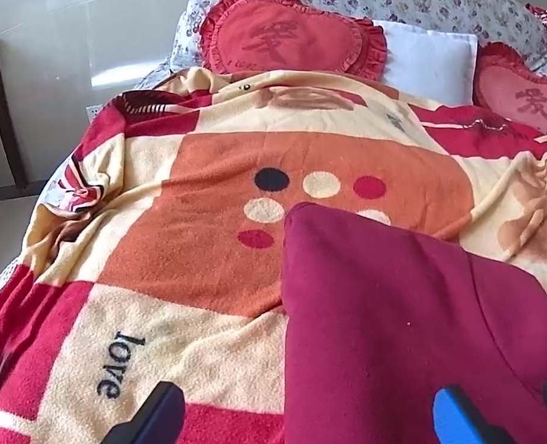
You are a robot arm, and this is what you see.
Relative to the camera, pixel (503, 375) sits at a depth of 173 millimetres.
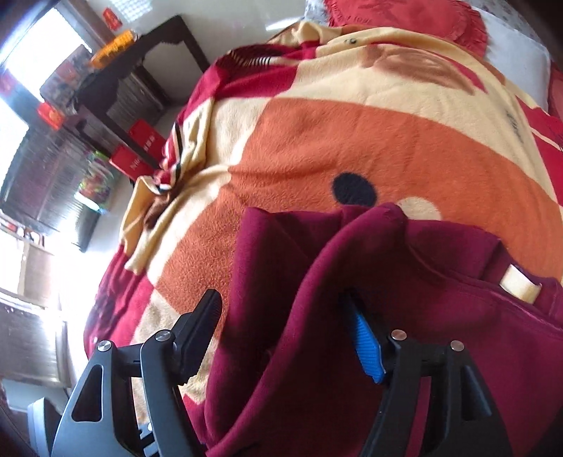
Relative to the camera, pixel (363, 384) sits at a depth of 101 millimetres.
